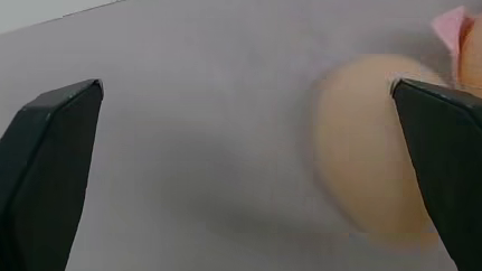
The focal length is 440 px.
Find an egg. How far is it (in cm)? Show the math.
Location: (364, 161)
Opposite edges: (372, 235), (381, 55)
Apparent size = √((381 − 372)² + (235 − 55)²) = 180 px
Physical size ≈ 4.8 cm
Distance from the camera = focal length × physical size ÷ apparent size = 440 × 4.8 ÷ 180 = 11.7 cm
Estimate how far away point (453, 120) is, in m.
0.08
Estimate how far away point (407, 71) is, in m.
0.12
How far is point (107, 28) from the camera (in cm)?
15.7
